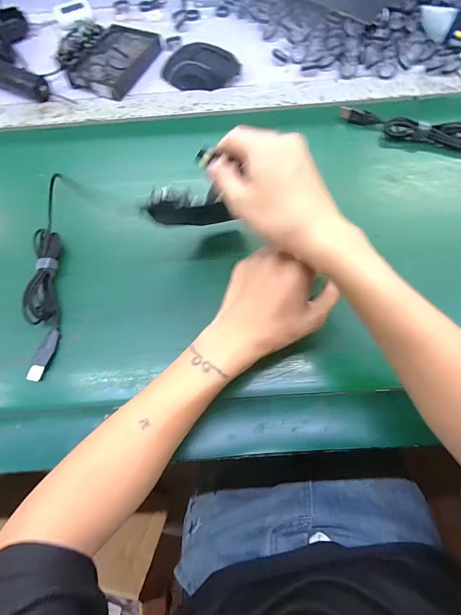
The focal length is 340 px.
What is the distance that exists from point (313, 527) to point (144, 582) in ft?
1.15

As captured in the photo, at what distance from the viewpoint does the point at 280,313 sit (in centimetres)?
28.9

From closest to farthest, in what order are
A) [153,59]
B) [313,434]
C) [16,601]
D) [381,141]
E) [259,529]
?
[16,601]
[313,434]
[259,529]
[381,141]
[153,59]

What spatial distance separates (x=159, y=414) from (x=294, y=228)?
180 millimetres

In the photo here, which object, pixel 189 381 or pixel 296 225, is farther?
pixel 189 381

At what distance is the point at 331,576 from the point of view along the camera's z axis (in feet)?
1.11

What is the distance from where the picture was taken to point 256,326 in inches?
11.50

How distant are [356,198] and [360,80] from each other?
0.568 ft

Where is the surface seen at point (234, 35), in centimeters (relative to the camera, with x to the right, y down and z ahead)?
(0.7, -43.4, 54.7)

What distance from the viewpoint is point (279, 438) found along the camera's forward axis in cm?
31.4

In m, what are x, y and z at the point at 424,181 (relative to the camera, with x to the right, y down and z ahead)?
(0.247, -0.160, 0.433)

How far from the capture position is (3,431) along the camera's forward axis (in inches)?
12.80

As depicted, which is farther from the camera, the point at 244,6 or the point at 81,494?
the point at 244,6

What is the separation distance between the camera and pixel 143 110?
492 millimetres

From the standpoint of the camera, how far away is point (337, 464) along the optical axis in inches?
29.60

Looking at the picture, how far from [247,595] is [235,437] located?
183mm

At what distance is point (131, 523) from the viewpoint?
2.096 feet

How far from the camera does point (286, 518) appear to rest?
400 mm

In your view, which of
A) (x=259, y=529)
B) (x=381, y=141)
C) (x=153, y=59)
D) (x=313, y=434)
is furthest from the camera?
(x=153, y=59)

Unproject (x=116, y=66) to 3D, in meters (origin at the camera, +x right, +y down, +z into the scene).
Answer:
(-0.167, -0.354, 0.503)

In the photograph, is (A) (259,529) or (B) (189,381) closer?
(B) (189,381)

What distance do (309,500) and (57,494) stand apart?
0.29m

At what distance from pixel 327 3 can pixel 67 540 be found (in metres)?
0.75
